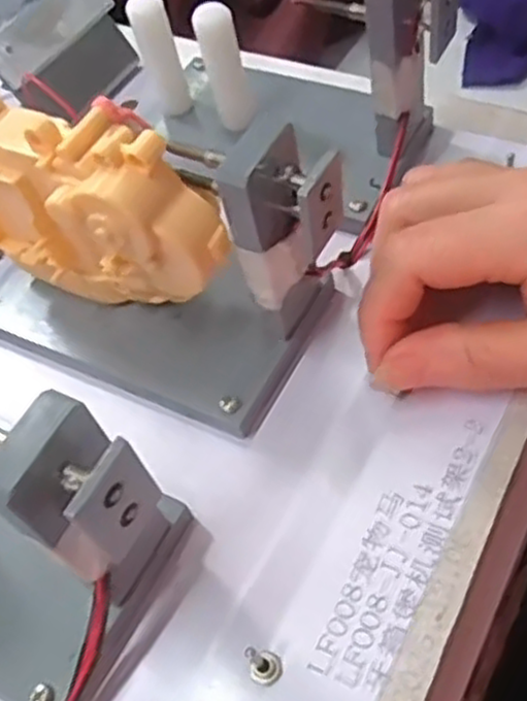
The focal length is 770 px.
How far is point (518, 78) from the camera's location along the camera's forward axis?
44.4cm

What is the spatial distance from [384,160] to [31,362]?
156 mm

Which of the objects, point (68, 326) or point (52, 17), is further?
point (52, 17)

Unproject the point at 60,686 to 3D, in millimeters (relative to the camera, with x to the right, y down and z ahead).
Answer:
(-54, 91, 211)

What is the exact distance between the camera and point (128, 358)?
0.27 meters

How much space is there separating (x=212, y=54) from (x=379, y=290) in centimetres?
13.0

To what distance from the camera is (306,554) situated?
0.23m

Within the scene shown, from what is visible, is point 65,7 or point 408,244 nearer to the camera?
point 408,244

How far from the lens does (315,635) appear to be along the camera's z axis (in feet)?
0.71

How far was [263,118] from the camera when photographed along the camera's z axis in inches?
13.14

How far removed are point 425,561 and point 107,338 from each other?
134 millimetres

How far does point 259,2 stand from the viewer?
0.50m

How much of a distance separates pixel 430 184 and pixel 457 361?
0.06 meters

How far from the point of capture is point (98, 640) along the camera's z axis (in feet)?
0.71

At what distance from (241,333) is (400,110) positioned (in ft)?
0.34

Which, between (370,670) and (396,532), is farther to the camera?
(396,532)

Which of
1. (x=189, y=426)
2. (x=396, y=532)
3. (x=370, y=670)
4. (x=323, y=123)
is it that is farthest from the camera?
(x=323, y=123)

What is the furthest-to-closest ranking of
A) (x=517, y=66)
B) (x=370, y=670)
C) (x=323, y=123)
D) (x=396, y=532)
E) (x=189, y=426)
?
(x=517, y=66), (x=323, y=123), (x=189, y=426), (x=396, y=532), (x=370, y=670)

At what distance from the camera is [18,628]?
0.22 metres

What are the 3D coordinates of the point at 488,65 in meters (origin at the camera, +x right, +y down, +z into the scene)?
(0.134, -0.169, 0.451)

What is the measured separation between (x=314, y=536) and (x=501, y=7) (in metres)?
0.34

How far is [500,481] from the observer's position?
9.17 inches

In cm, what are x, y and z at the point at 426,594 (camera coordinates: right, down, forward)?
(4.7, 7.0, 21.7)
